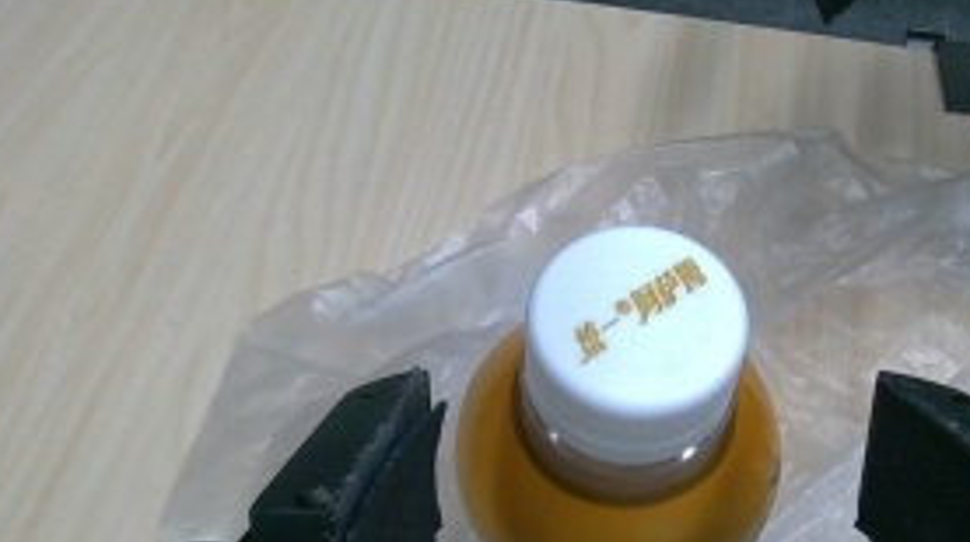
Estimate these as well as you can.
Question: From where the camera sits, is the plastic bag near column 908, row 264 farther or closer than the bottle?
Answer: Farther.

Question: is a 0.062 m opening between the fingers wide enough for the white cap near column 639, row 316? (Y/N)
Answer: Y.

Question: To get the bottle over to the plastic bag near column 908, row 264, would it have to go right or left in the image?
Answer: Right.

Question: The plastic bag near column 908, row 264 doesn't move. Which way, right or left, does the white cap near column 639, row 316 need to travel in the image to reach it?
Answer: Right.

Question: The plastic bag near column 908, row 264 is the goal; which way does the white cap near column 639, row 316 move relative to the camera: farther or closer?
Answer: Farther.

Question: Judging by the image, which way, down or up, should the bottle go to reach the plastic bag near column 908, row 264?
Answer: Up.

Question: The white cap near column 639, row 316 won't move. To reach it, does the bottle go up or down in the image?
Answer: Up.

